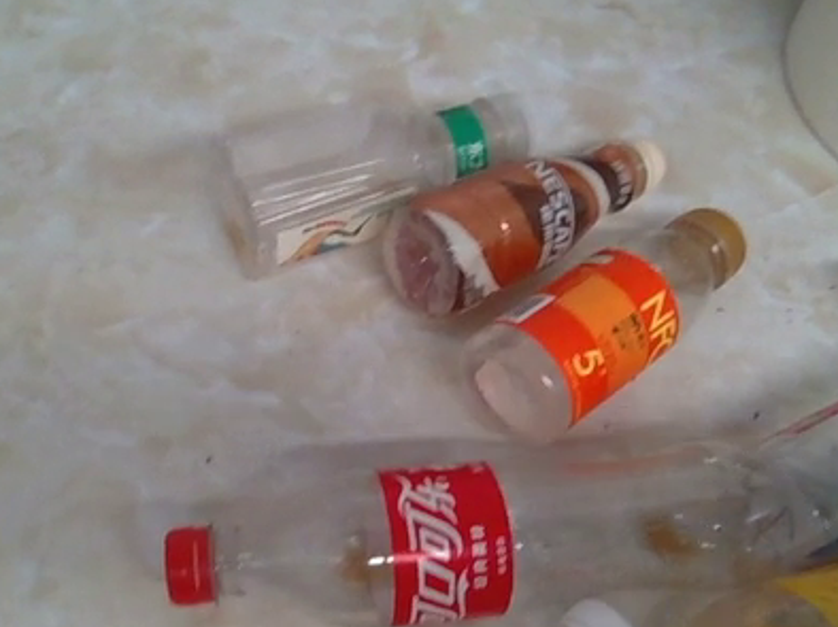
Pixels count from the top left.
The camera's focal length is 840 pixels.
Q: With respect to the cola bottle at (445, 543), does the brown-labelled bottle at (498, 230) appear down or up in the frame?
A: up
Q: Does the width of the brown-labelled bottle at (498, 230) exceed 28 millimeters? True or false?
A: true
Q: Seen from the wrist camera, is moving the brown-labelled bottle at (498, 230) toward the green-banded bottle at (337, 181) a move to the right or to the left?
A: left
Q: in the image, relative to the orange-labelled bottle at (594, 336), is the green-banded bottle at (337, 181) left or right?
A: left
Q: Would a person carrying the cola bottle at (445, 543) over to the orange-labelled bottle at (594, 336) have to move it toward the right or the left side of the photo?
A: right
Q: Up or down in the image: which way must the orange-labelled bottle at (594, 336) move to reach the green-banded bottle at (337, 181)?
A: up
